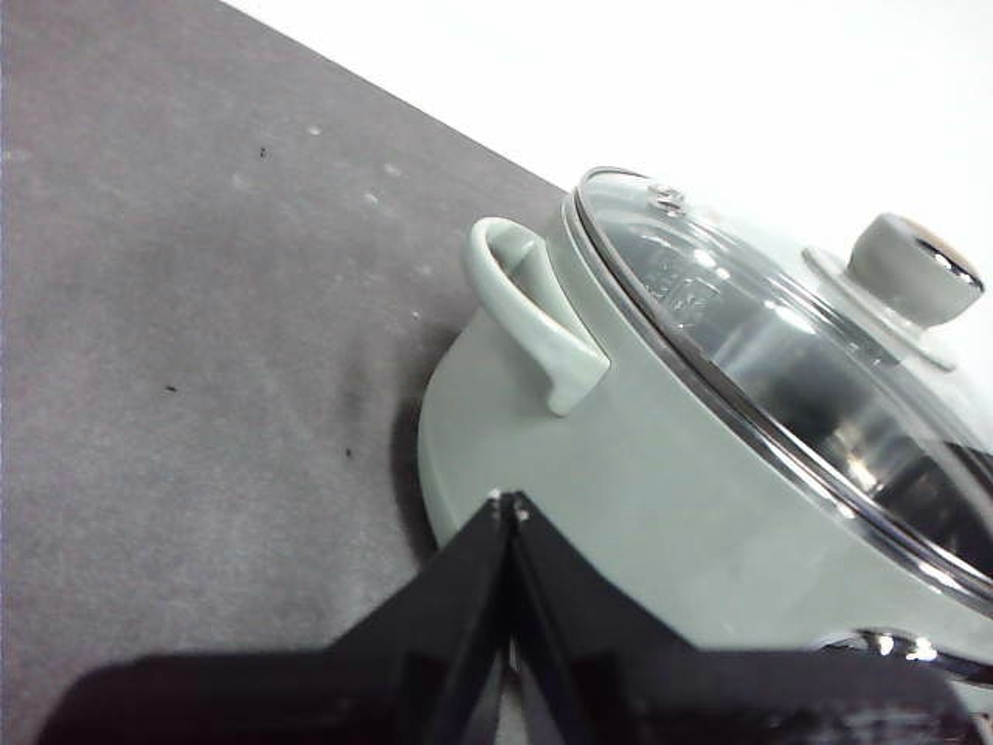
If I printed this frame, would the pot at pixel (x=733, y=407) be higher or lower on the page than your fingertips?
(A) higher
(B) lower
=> A
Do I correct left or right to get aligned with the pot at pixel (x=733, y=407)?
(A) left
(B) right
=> B
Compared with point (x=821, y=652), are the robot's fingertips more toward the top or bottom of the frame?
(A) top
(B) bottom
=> A
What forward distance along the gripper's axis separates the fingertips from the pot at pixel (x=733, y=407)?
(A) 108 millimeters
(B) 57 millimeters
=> B
